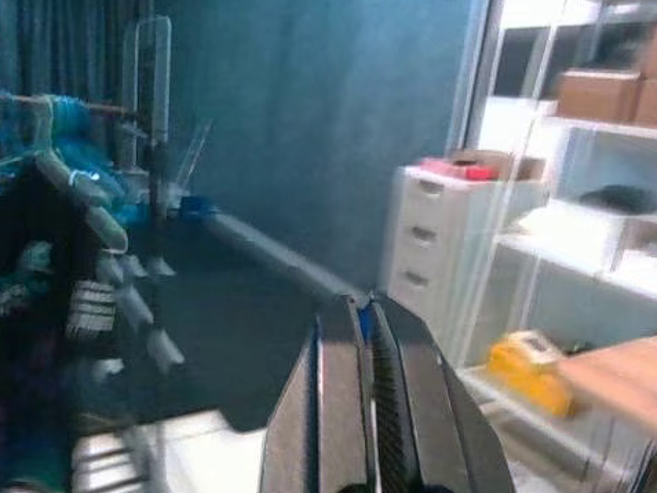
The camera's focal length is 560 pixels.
What is the depth value of the spot at pixel (422, 335)? Measure in cm.
9.1 centimetres.

What's nearer the camera in this picture, the spot at pixel (630, 106) or the spot at pixel (72, 365)?
The spot at pixel (72, 365).

Compute the depth of the spot at pixel (287, 446) in camera coordinates. Measure in cm.
7.2 centimetres.

Less than 20 centimetres between the lens and the spot at pixel (429, 378)?
Yes.

What is the distance between the spot at pixel (630, 106) and the spot at pixel (76, 105), measured point to point? Measure in cm.
120.1 centimetres.

Distance from camera to the spot at pixel (76, 105): does it exceed 100 centimetres?
No.

Depth reading at the spot at pixel (50, 271)? Measure in cm.
83.9 centimetres.

